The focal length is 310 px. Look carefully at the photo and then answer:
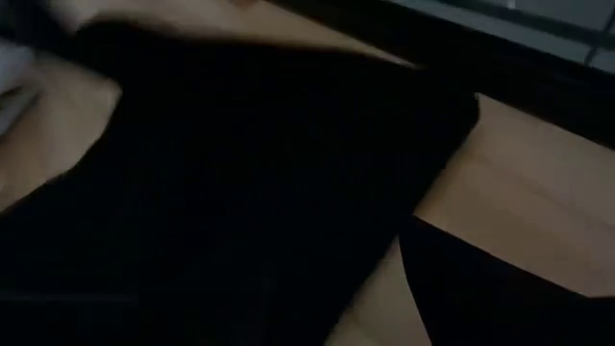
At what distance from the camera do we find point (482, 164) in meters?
0.15

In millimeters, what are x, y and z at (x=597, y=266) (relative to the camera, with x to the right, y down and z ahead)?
(109, 35, 117)

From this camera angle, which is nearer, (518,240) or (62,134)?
(518,240)

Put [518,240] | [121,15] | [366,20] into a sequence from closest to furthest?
[518,240], [366,20], [121,15]

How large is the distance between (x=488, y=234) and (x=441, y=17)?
122 mm

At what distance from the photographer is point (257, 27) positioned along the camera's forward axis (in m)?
0.24

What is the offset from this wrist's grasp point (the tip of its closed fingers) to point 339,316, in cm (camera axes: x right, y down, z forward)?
(0.3, 4.3, 2.6)

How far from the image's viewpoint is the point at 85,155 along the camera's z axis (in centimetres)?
23.3

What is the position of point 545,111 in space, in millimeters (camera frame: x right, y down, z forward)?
(112, -30, 148)

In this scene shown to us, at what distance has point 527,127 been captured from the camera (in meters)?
0.15

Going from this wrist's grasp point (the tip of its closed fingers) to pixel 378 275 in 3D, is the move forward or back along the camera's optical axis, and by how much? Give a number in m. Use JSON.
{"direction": "forward", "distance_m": 0.030}

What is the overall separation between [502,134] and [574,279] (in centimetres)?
6.8

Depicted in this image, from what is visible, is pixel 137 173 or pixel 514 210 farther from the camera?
pixel 137 173

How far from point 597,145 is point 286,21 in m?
0.20

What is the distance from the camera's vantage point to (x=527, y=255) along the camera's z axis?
125 mm

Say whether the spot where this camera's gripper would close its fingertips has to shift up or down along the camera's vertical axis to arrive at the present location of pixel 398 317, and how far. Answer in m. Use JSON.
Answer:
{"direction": "down", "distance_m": 0.041}

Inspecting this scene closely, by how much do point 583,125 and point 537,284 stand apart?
116 millimetres

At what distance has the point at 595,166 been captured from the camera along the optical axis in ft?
0.43

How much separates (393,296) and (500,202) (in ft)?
0.20

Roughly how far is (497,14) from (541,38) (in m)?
0.03

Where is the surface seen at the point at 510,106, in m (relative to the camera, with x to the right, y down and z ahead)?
(0.101, -0.034, 0.156)

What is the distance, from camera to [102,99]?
0.864 feet

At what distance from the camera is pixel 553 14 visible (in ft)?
0.51

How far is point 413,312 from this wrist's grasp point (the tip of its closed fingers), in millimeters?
53

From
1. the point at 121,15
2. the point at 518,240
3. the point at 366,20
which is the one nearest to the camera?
the point at 518,240

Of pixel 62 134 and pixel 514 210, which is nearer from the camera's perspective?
pixel 514 210

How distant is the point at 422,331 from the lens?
12.4cm
